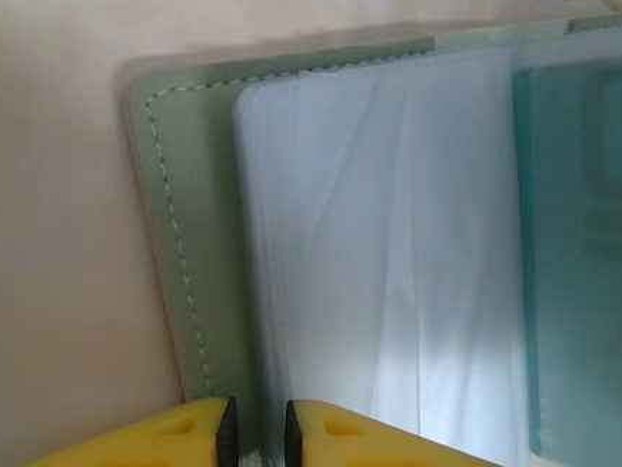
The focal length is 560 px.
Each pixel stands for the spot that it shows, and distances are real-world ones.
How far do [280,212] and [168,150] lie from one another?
20 millimetres

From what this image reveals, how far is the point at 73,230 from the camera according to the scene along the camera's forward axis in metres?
0.08

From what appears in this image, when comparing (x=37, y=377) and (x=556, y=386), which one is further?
(x=556, y=386)

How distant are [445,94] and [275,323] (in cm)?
5.2

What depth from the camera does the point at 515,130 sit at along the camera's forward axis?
0.387 ft

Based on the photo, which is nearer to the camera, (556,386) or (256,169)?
(256,169)

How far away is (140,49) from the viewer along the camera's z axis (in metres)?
0.08

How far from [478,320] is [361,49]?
0.193ft

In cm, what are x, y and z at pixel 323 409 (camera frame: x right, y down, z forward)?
(0.2, 2.6, 8.6)

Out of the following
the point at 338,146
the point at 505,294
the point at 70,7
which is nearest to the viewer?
the point at 70,7

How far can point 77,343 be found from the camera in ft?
0.26

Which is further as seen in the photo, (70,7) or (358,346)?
(358,346)

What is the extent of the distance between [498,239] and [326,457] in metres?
0.07

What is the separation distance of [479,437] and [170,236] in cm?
8.1

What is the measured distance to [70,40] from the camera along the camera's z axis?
7.4 centimetres

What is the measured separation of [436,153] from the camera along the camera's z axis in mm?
106

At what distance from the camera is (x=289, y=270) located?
0.09 m

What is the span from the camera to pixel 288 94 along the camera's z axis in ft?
0.29

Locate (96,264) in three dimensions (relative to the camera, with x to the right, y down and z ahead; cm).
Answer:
(-3.1, 0.5, 8.0)

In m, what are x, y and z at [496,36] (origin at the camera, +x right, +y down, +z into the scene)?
(0.039, -0.042, 0.121)

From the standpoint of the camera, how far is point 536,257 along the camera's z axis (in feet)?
0.40

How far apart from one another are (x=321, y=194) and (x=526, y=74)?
0.05 meters

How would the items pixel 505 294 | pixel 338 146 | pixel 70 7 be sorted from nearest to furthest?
pixel 70 7
pixel 338 146
pixel 505 294
